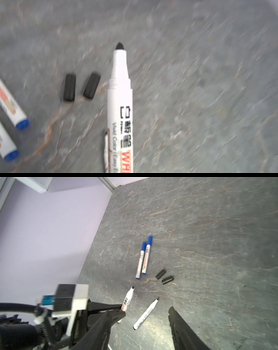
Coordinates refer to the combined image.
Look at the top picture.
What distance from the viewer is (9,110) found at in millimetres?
161

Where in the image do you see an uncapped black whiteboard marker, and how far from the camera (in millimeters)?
(119,109), 84 millimeters

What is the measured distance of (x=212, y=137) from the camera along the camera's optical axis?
260 mm

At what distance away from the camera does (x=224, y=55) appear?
0.347m

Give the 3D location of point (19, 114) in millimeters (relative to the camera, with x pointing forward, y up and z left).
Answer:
(164, -28, 130)

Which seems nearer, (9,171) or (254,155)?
(9,171)

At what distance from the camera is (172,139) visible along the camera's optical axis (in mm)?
234

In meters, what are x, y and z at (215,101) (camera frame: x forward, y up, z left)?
(0.291, -0.025, -0.123)

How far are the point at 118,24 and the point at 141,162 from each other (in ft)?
0.673

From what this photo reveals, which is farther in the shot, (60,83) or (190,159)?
(190,159)

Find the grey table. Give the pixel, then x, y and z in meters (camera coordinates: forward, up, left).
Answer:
(210, 84), at (0.303, 0.001, -0.118)

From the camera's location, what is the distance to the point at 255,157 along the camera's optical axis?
27.4cm

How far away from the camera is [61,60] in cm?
22.0

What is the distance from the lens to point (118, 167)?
81 millimetres

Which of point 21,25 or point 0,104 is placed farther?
point 21,25

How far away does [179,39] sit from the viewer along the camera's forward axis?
0.320m

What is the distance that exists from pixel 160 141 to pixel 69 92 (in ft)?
0.441

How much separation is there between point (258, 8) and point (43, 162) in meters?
0.558

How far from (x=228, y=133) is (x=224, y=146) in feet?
0.075
